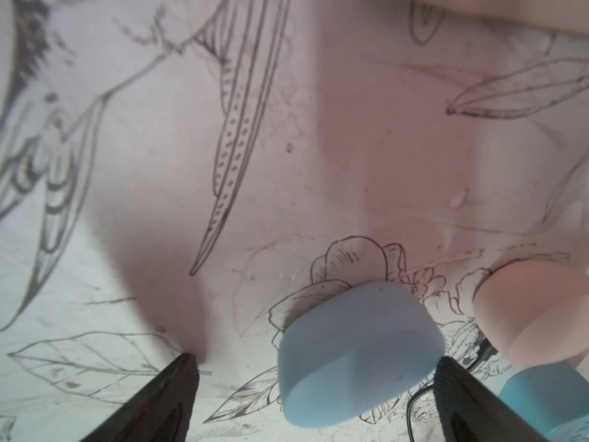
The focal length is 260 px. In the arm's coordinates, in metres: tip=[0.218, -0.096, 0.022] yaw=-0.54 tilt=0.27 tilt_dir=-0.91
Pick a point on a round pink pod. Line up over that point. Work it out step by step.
Round pink pod: pixel (546, 310)
Where the gripper would land: (316, 369)
Gap right in the image ~ 0.083 m
Gap up in the image ~ 0.019 m
Image right, in the arm's axes = (cos(yaw), sin(yaw)) = (cos(-0.54), sin(-0.54)) = (0.858, -0.514)
Image up, in the arm's axes = (-sin(yaw), cos(yaw)) = (0.514, 0.858)
Move = gap right * image right + gap up * image up = 0.083 * (0.858, -0.514) + 0.019 * (0.514, 0.858) = (0.081, -0.026) m
Target = tip + move = (0.218, -0.096) + (0.081, -0.026) = (0.299, -0.122) m
Length of the move = sqrt(0.081**2 + (-0.026)**2) = 0.085 m
Lined up before the move (within 0.02 m)? 0.085 >= 0.02, so no
